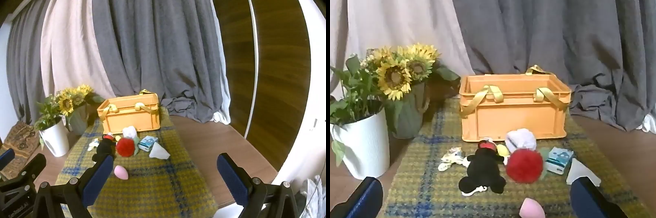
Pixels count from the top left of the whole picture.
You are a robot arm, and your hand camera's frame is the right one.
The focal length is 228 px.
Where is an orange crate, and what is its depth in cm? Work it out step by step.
Position in the image: (514, 108)
Edge pixels: (459, 107), (570, 101)
Size in pixels = sqrt((570 - 459)**2 + (107 - 101)**2) = 111 px
Physical size ~ 28.7 cm
Depth = focal length * physical size / size in pixels = 228 * 28.7 / 111 = 59.0 cm
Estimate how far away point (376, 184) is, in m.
0.099
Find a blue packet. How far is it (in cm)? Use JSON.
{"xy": [558, 160], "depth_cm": 46.9}
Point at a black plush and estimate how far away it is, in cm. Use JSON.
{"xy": [483, 171], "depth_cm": 43.4}
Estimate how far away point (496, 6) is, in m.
0.627
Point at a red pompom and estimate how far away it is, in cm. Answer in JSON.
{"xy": [524, 165], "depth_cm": 43.6}
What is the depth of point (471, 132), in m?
0.598
